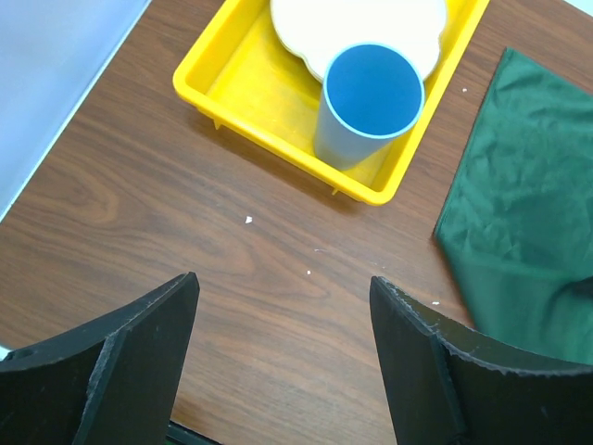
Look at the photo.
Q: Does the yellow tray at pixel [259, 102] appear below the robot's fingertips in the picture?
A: No.
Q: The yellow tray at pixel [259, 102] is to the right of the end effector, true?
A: no
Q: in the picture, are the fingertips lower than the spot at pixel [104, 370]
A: No.
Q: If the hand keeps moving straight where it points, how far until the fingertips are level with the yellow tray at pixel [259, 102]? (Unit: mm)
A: That'd be 308 mm.
